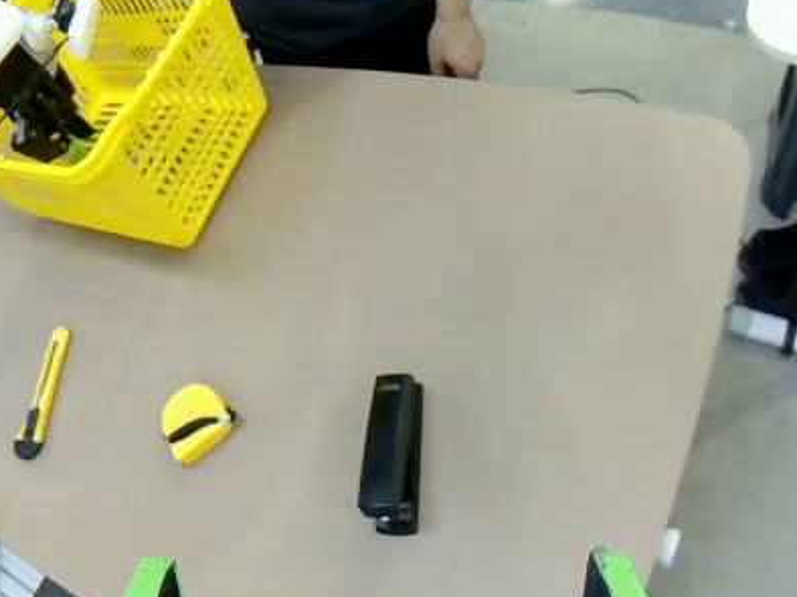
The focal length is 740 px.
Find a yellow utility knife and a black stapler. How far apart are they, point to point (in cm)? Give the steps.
Yellow utility knife: at (33, 436), depth ≈ 68.5 cm
Black stapler: at (391, 452), depth ≈ 52.5 cm
Difference across the image ≈ 35.8 cm
Depth difference = 68.5 - 52.5 = 16.0 cm
Total distance = √(difference across the image² + depth difference²) = √(35.8² + 16.0²) = 39.2 cm
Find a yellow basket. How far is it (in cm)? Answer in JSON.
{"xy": [170, 102], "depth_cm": 60.8}
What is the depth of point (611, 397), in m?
0.53
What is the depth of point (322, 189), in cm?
69.4
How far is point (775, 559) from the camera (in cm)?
123.2
